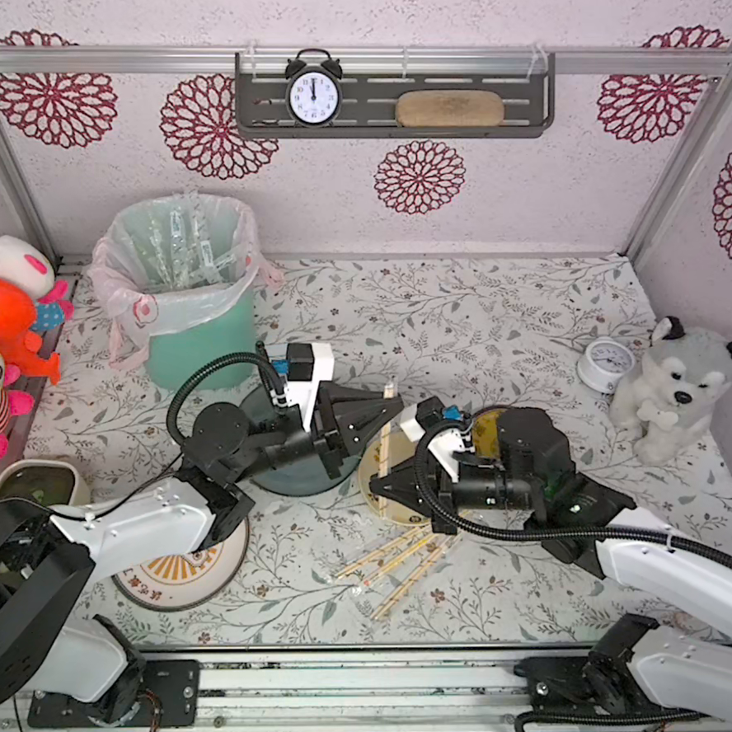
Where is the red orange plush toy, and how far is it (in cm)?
(20, 343), 98.2 cm
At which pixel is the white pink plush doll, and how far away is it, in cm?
(53, 299), 104.7 cm
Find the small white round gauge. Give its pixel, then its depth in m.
(604, 362), 1.031 m
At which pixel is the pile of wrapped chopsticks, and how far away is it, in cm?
(396, 568), 85.6 cm
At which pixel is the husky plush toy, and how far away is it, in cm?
(669, 400), 85.6 cm
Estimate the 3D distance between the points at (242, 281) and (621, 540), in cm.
54.4
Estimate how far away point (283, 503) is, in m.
0.916
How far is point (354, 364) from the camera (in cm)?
107.9
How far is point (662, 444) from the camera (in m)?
0.930
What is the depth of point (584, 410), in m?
1.020
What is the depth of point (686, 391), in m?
0.844
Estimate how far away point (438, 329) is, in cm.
113.0
